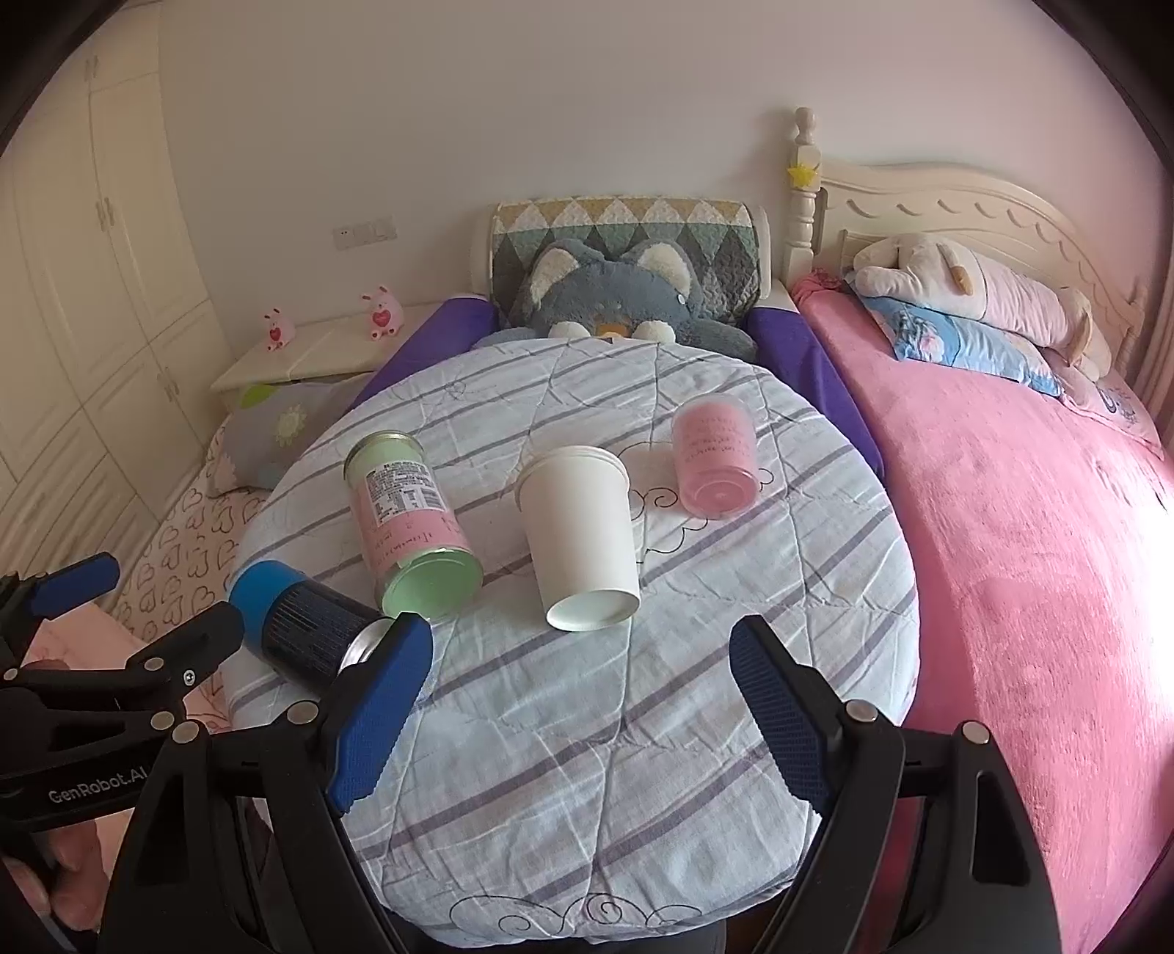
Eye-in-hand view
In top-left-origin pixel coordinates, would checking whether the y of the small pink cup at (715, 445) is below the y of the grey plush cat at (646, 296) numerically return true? no
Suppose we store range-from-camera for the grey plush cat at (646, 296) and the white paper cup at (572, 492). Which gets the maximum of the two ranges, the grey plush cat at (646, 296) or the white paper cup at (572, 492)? the grey plush cat
